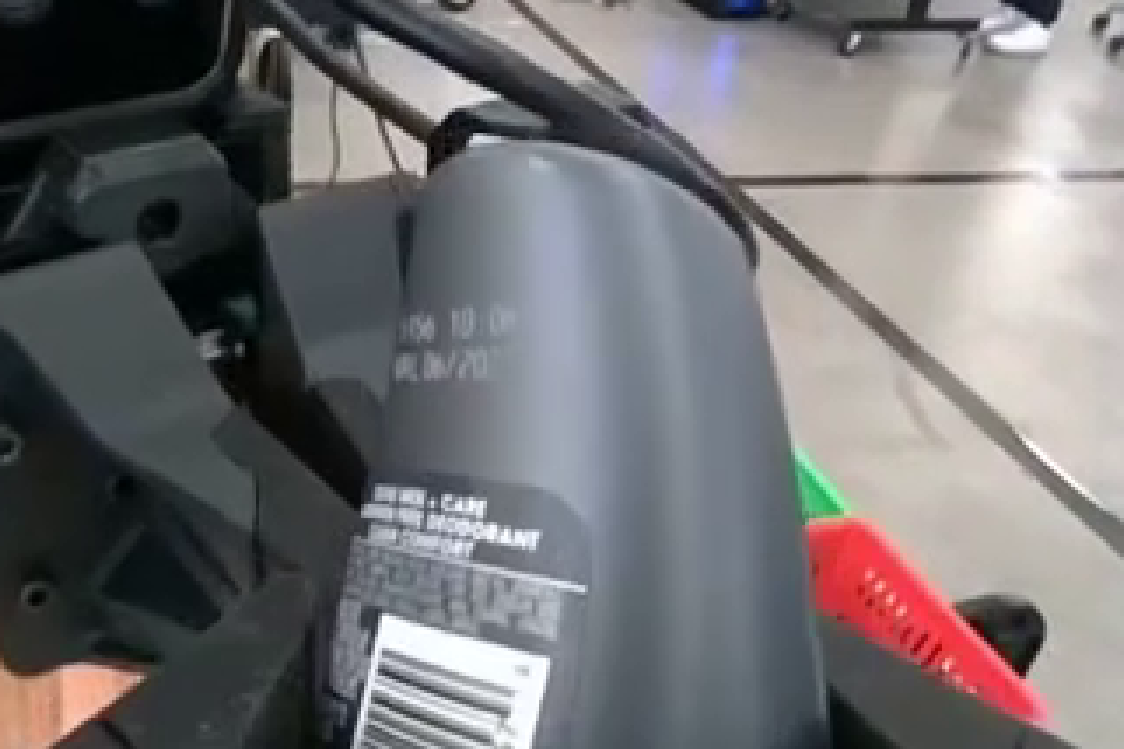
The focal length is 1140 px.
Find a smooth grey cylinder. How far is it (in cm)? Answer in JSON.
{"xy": [569, 701], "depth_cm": 7.3}
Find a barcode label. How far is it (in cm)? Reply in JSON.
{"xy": [453, 691], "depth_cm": 7.6}
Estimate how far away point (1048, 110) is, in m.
4.166
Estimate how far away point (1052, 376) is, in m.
2.571
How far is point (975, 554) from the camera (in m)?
1.999
